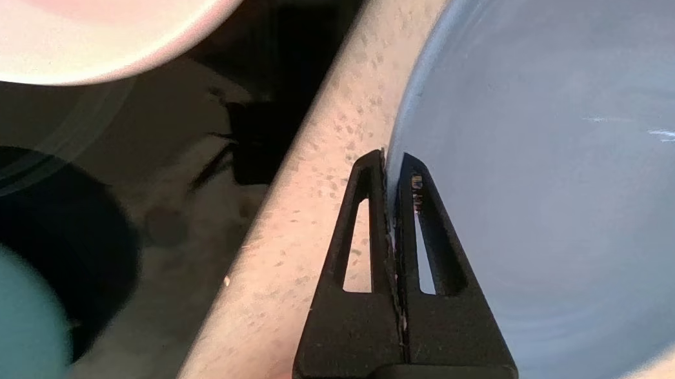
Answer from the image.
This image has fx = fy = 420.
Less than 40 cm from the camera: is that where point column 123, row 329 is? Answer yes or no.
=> Yes
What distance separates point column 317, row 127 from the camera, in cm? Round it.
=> Approx. 17 cm
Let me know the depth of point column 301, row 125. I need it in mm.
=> Approx. 166 mm
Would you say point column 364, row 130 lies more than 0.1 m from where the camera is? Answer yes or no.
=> Yes
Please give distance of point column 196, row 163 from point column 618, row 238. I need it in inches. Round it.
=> Approx. 8 in
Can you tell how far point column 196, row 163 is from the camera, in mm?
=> Approx. 165 mm
